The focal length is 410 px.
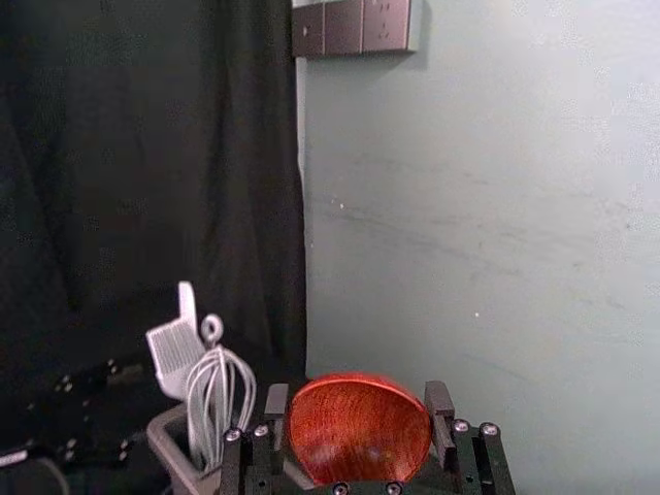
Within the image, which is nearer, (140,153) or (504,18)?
(504,18)

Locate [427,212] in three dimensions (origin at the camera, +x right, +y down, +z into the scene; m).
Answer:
(0.179, -0.065, 0.742)

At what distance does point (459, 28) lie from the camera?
0.62 metres

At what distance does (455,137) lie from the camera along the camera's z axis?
0.67 m

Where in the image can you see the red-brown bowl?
(359, 428)

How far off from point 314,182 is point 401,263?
0.892 ft

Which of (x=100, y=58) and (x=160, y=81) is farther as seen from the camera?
(x=160, y=81)

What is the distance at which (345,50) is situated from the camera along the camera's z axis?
28.19 inches

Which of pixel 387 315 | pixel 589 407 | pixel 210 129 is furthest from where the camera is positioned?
pixel 387 315

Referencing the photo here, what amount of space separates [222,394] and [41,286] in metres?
0.60

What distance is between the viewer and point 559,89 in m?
0.56

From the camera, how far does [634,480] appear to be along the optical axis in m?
0.62

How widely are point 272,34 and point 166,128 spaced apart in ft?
0.90

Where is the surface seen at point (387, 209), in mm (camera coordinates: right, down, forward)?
(114, -76, 799)

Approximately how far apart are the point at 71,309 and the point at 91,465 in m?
0.50

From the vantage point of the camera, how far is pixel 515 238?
0.65m

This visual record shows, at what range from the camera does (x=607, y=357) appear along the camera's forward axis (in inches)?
23.79

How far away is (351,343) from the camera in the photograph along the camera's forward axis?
38.06 inches
